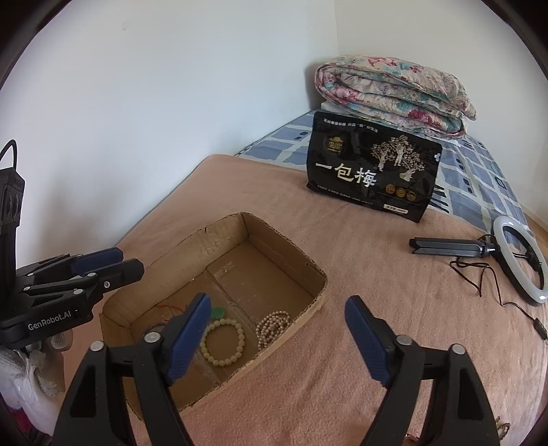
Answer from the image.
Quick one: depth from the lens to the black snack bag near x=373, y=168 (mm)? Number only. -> 333
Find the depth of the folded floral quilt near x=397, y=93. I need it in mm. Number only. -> 641
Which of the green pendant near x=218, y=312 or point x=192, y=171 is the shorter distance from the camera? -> green pendant near x=218, y=312
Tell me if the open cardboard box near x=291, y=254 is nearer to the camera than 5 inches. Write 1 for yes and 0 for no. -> 0
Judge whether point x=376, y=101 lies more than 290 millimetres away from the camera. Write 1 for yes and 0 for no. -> 1
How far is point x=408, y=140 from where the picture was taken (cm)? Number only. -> 27.4
